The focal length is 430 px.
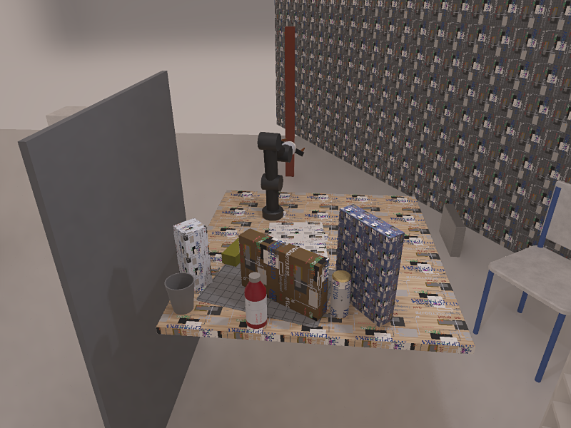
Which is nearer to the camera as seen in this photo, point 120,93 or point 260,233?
point 260,233

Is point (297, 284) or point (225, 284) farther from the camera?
point (225, 284)

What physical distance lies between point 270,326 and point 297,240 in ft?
1.236

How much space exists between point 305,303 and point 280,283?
0.092m

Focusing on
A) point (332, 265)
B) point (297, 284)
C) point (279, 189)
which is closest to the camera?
point (297, 284)

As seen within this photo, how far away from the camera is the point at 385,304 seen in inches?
45.46

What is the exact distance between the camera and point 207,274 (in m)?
1.338

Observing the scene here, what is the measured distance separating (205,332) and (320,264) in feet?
1.206

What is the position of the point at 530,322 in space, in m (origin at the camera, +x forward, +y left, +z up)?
(2.518, -1.431, -0.631)

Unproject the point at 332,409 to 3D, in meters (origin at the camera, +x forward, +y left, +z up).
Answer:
(2.003, -0.217, -0.910)

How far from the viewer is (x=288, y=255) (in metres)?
1.168

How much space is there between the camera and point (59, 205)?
3.562ft

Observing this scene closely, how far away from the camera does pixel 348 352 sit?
2.320m

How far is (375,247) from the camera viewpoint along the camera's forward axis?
1107 mm

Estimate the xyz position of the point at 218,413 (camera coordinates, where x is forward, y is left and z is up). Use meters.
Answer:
(1.989, 0.311, -0.920)

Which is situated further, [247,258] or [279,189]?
[279,189]

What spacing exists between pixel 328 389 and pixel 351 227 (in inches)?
48.99

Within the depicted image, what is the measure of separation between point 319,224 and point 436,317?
537mm

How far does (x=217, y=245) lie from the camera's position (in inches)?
61.47

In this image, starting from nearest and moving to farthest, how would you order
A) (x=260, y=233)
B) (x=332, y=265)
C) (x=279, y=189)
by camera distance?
(x=260, y=233) < (x=332, y=265) < (x=279, y=189)

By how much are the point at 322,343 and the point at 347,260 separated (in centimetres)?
23.9

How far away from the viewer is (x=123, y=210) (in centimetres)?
143.7

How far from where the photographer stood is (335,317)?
1.210m
